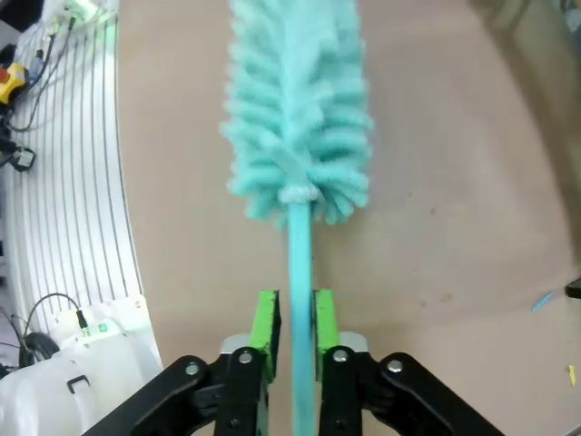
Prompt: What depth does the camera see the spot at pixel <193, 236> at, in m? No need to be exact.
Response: approx. 0.31 meters

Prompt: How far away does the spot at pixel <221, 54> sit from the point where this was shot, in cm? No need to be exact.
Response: approx. 33 centimeters

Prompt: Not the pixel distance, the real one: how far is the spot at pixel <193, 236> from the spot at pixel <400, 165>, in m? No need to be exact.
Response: approx. 0.21 meters

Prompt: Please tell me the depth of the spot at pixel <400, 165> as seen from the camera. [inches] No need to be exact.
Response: approx. 11 inches

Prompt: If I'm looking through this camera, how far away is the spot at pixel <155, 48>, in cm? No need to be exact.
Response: approx. 34 centimeters

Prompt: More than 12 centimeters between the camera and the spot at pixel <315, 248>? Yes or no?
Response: yes

